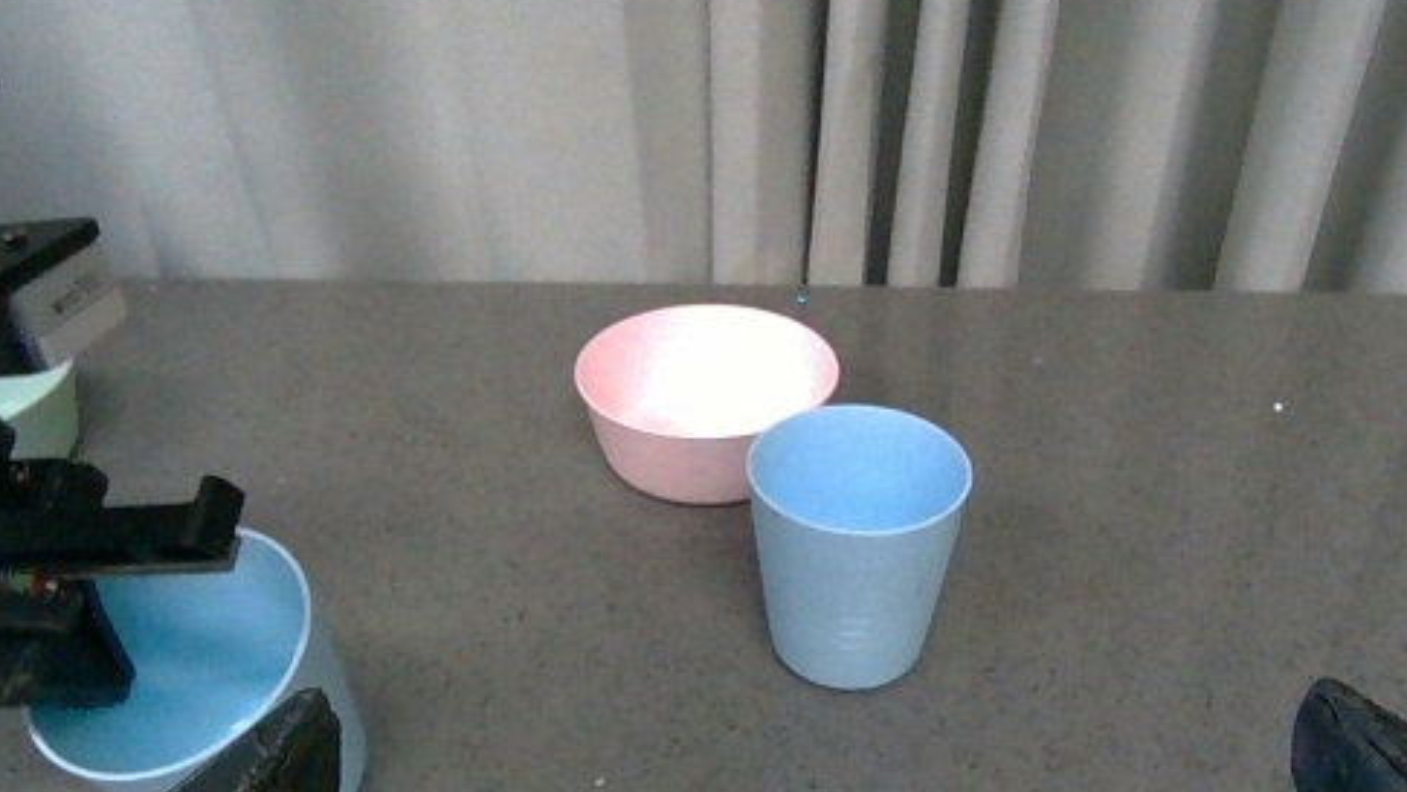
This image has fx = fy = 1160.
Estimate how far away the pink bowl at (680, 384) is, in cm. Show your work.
Real span ≈ 10.7 cm
Opposite edges: (587, 404), (819, 404)
Span in the image = 819 − 587 = 232 px
Depth = focal length × real span ÷ span in the image = 1160 × 10.7 ÷ 232 = 53.5 cm
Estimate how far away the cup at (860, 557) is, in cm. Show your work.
Real span ≈ 10.3 cm
Opposite edges: (860, 407), (860, 689)
Span in the image = 689 − 407 = 282 px
Depth = focal length × real span ÷ span in the image = 1160 × 10.3 ÷ 282 = 42.4 cm
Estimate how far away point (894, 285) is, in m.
0.703
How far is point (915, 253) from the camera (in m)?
0.687
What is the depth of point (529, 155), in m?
0.665
